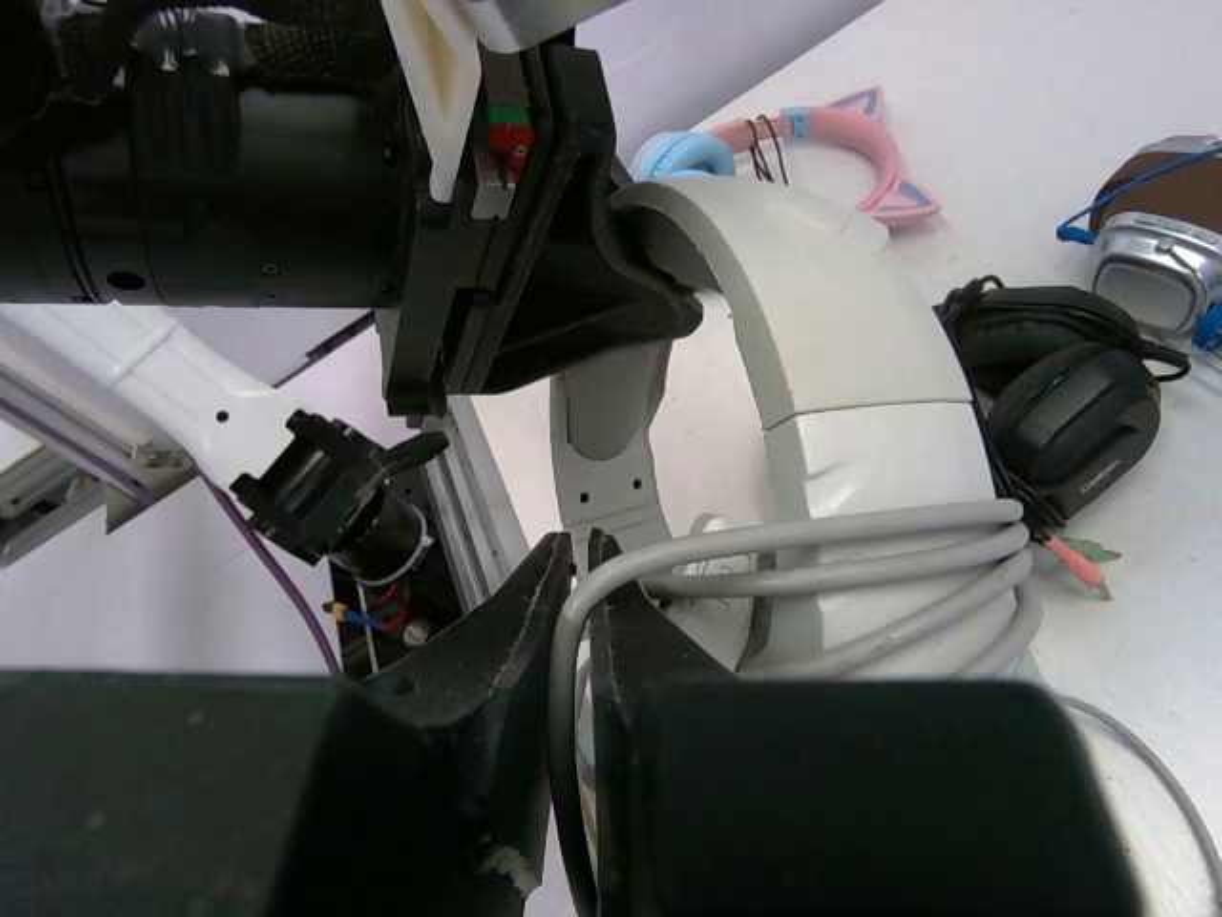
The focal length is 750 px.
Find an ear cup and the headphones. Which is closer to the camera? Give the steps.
Ear cup: pixel (673, 153), depth ≈ 56.0 cm
Headphones: pixel (1058, 354), depth ≈ 34.3 cm
Comparison: 34.3 < 56.0
Closer: headphones
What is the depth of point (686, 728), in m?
0.040
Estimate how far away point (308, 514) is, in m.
0.440
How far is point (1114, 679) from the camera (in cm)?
32.8
